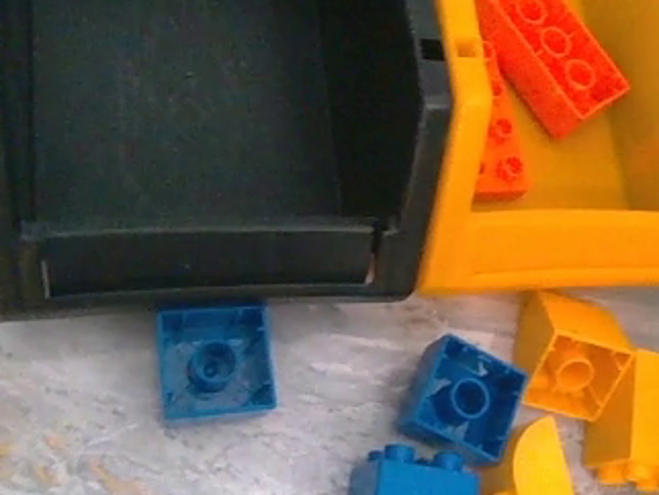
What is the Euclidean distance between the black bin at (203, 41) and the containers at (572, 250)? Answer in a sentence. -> The direct distance between the black bin at (203, 41) and the containers at (572, 250) works out to 148 millimetres.
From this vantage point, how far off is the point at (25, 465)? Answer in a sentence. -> The picture puts the point at (25, 465) at a depth of 235 millimetres.
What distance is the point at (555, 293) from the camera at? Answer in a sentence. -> Seen from the camera, the point at (555, 293) lies at a depth of 284 millimetres.
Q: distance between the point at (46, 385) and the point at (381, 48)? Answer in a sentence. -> From the point at (46, 385) to the point at (381, 48) it is 141 millimetres.
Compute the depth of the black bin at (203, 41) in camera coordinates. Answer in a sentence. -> Along the camera's viewing axis, the black bin at (203, 41) is 293 millimetres out.
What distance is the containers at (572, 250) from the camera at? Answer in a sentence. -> The z-distance from the camera to the containers at (572, 250) is 259 millimetres.
